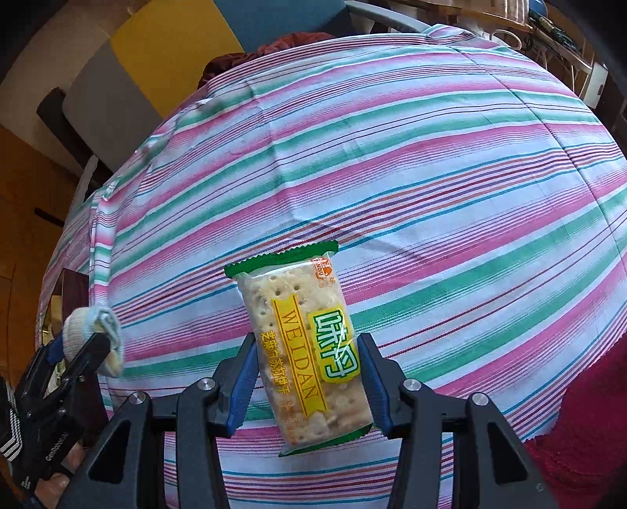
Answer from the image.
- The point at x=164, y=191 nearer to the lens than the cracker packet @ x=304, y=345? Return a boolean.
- false
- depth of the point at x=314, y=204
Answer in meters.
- 0.184m
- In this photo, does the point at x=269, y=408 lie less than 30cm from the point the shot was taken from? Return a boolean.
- true
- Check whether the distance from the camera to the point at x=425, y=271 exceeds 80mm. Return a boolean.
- true
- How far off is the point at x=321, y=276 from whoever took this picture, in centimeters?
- 11.8cm
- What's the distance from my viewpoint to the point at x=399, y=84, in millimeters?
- 199mm
